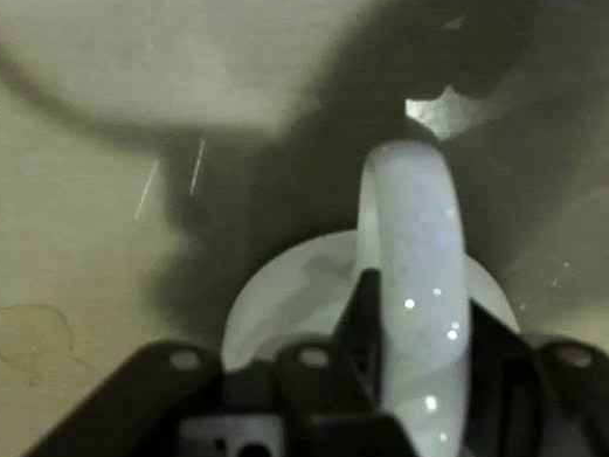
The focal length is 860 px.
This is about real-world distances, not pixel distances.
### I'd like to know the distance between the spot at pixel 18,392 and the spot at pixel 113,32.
I get 116 millimetres.

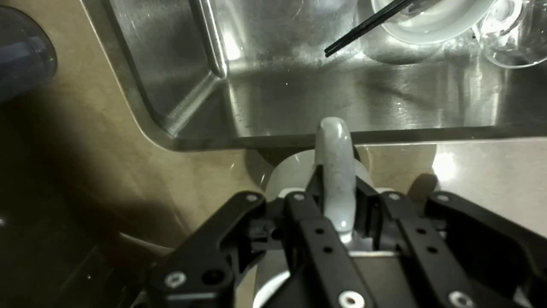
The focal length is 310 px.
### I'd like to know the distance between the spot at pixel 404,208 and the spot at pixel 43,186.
I get 361 millimetres.

